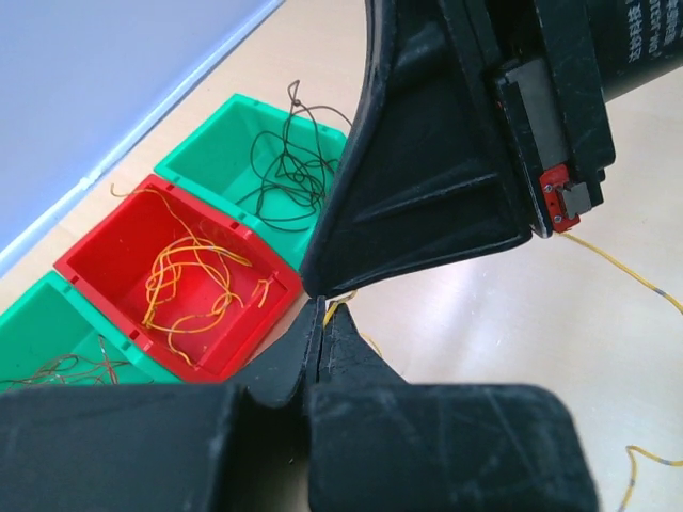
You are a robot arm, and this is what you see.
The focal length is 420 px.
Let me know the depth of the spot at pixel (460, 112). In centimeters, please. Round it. ~12 centimeters
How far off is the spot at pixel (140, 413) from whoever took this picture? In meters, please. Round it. ~0.03 meters
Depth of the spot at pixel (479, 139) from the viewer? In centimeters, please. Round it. ~12 centimeters
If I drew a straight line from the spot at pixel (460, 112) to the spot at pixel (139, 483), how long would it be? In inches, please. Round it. ~4 inches
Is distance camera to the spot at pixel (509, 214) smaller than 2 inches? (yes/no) no
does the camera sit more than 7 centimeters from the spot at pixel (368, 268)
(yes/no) yes
